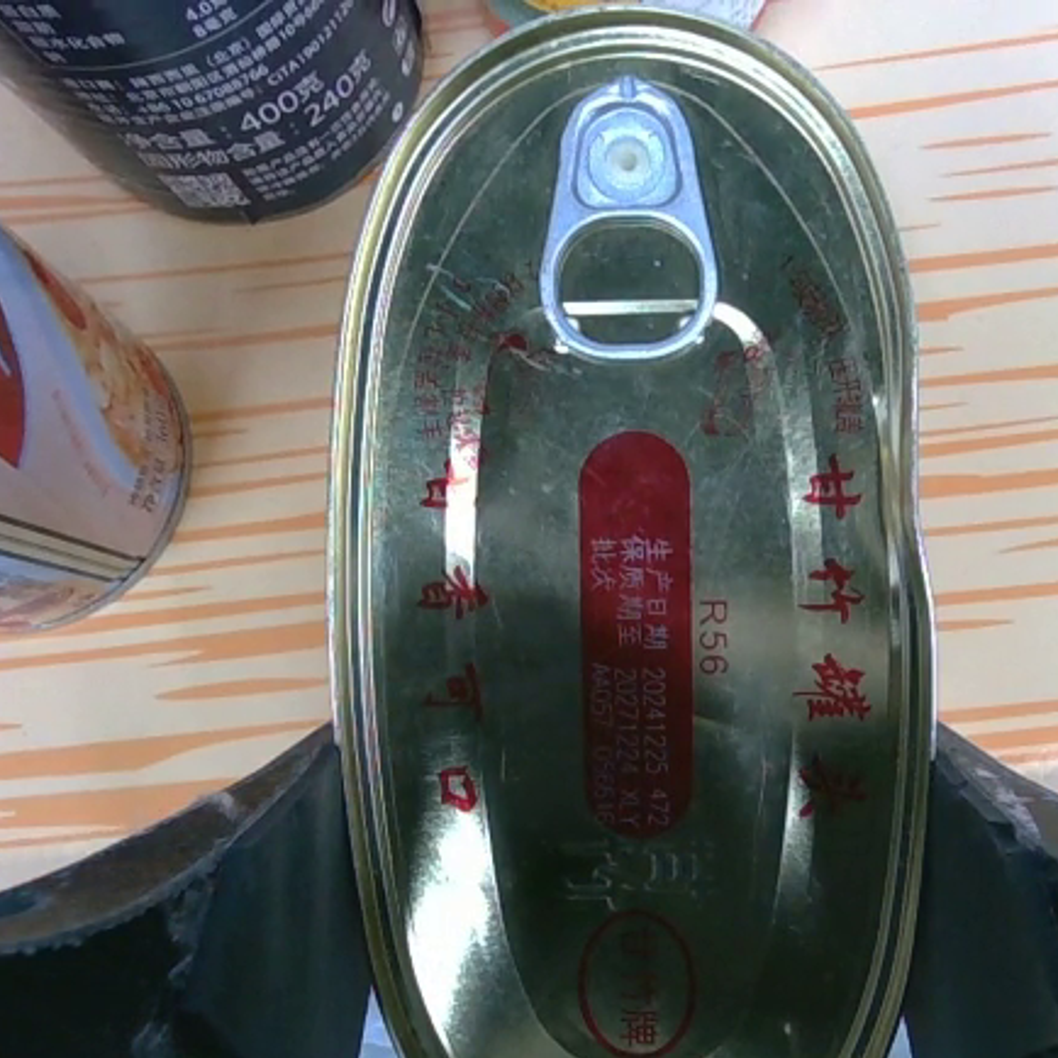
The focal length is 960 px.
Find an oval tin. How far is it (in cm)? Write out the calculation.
Pixel: (632, 632)
Edge pixels: (333, 598), (925, 581)
Span in pixels = √((925 - 333)² + (598 - 581)²) = 592 px
Real span ≈ 7.1 cm
Distance from the camera = focal length × real span / span in pixels = 960 × 7.1 / 592 = 11.5 cm
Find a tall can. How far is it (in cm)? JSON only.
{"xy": [20, 437], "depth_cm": 12.7}
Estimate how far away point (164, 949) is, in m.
0.076
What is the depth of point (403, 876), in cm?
11.4
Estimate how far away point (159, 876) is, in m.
0.080
